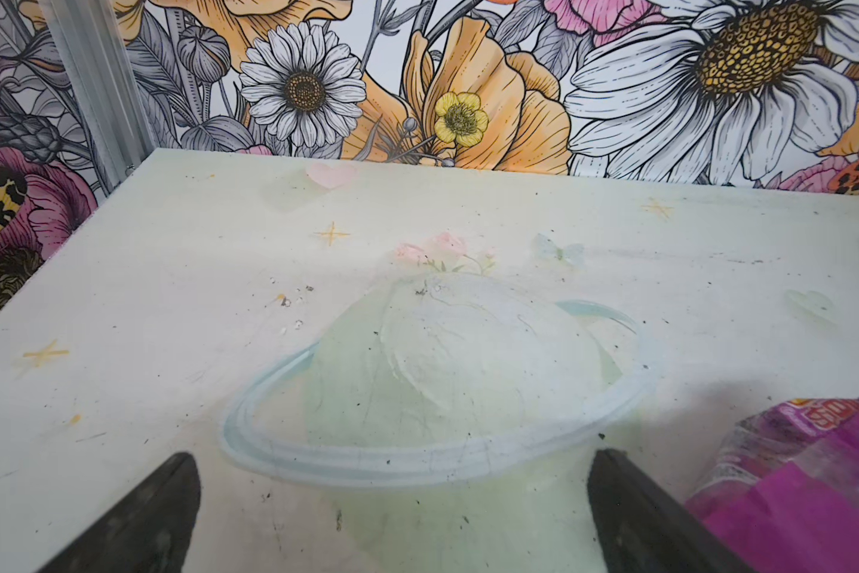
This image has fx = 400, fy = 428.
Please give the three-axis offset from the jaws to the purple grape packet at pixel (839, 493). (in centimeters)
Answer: 16.7 right, 5.7 down, 3.3 forward
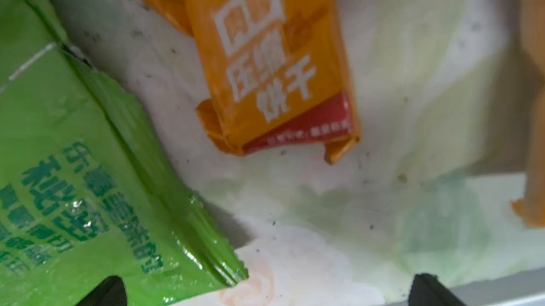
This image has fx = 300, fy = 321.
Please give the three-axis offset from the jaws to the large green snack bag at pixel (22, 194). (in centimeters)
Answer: 8.6 left, 2.0 up, 2.3 forward
